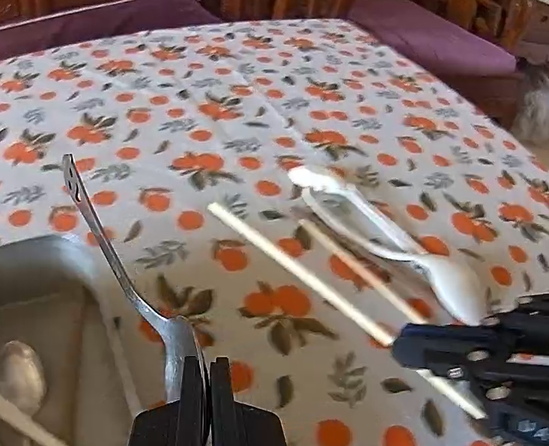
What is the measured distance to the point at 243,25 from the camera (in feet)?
2.328

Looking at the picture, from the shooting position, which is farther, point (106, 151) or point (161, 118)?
point (161, 118)

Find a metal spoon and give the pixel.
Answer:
(126, 271)

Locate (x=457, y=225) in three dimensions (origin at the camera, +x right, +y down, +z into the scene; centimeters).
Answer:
(16.6, 0.1, 39.4)

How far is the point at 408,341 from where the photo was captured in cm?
21.9

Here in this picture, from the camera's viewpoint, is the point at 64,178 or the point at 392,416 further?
the point at 64,178

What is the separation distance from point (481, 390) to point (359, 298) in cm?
14.9

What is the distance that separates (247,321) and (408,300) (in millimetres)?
120

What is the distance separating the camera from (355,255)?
1.138ft

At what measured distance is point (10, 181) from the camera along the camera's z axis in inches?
14.34

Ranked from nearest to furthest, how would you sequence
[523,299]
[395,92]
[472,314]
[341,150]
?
[523,299]
[472,314]
[341,150]
[395,92]

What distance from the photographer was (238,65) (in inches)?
22.85

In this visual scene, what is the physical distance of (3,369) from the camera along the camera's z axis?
220 millimetres

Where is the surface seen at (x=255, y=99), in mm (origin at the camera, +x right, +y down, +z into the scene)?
(-19, -141, 513)

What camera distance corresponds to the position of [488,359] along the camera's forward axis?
0.185 m

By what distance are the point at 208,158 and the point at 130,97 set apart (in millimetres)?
152

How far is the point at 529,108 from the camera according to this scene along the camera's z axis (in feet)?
5.184

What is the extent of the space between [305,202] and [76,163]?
0.686 ft
